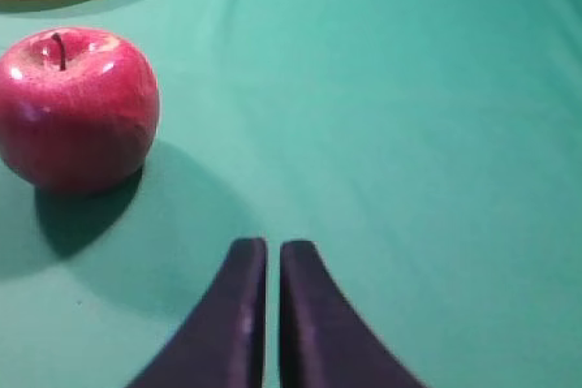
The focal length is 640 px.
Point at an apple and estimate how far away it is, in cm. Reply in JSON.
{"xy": [70, 116], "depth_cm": 27.5}
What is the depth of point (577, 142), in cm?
35.7
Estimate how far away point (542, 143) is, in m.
0.357
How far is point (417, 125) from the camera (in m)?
0.367
